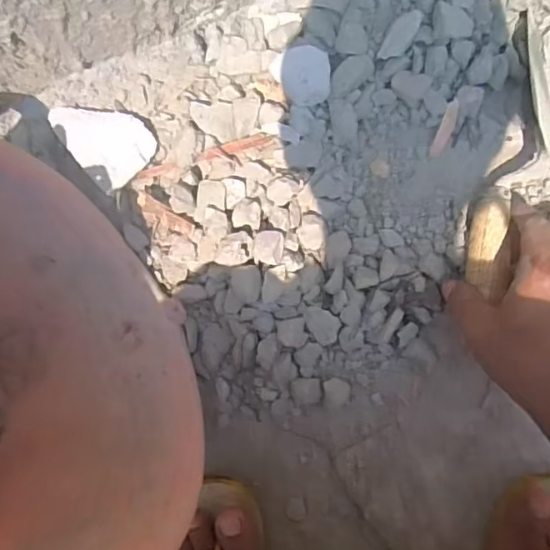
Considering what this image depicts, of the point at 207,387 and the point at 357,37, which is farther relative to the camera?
the point at 207,387

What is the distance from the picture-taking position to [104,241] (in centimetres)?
42.3

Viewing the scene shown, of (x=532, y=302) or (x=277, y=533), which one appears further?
(x=277, y=533)

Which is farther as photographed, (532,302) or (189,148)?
(189,148)

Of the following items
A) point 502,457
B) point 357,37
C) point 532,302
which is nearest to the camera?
point 532,302

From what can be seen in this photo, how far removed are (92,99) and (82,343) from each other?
19.0 cm

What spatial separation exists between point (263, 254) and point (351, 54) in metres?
0.159

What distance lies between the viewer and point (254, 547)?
428mm

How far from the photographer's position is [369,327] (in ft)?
1.416

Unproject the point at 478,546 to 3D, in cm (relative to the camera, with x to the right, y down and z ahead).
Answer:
(16.2, 21.6, 45.0)

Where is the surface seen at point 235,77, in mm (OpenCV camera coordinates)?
(-30, -150, 428)

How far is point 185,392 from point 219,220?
5.09 inches

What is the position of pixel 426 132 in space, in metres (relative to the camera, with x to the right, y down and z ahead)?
(0.116, -0.109, 0.432)

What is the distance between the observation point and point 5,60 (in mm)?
369

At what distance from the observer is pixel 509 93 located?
1.391ft

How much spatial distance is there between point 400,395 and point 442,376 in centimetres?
3.6

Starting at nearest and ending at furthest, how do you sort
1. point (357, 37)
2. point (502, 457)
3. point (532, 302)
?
point (532, 302) < point (357, 37) < point (502, 457)

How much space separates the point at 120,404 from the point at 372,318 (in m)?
0.202

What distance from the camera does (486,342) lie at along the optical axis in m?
0.365

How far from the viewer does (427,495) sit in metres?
0.456

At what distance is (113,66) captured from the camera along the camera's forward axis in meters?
0.431

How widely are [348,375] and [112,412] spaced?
185mm

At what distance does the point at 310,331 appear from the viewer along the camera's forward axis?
1.423ft
